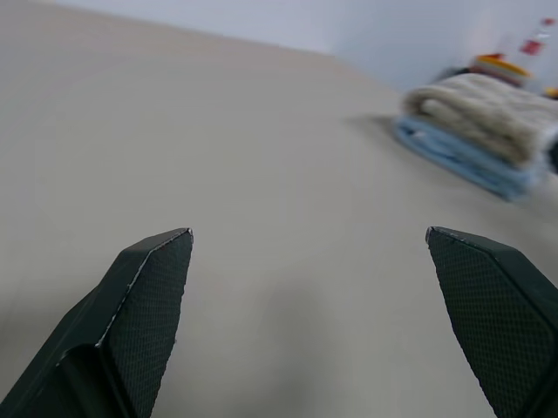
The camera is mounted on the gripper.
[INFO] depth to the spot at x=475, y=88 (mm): 385
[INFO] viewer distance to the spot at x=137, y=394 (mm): 65
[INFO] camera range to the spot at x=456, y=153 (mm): 378
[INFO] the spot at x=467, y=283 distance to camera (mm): 81
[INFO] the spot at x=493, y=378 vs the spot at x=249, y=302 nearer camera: spot at x=493, y=378
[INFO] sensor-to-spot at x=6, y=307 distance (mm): 115
